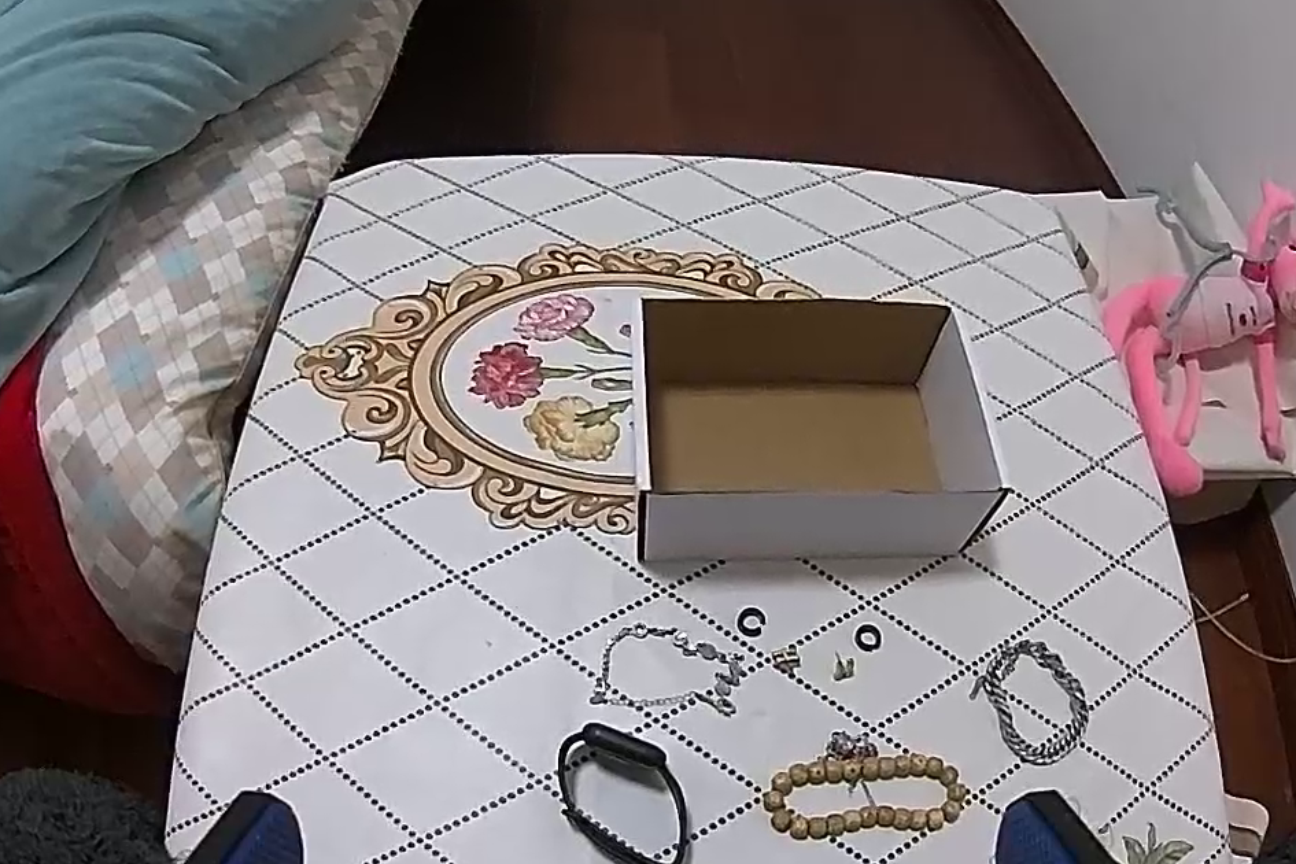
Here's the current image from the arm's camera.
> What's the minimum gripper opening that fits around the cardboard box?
I'd put it at 191 millimeters.
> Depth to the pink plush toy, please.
It's about 848 millimeters away.
